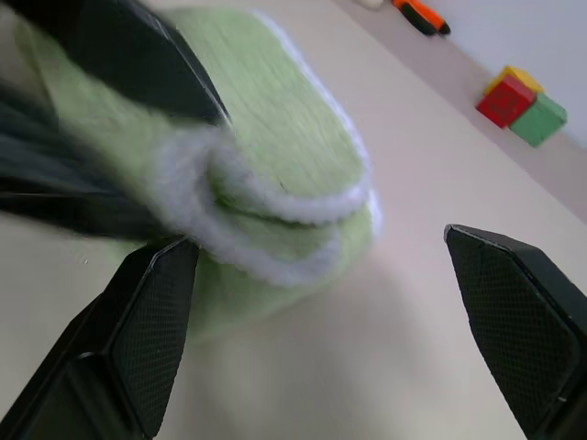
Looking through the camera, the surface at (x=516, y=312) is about 7.1 cm away.
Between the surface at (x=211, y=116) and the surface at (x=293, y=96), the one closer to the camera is the surface at (x=211, y=116).
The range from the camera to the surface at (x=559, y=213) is 30.3 cm.
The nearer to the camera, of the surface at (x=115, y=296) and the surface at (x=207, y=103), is the surface at (x=115, y=296).
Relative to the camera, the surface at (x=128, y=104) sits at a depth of 8.5 cm.
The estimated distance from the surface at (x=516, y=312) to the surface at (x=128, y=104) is 9.5 cm.
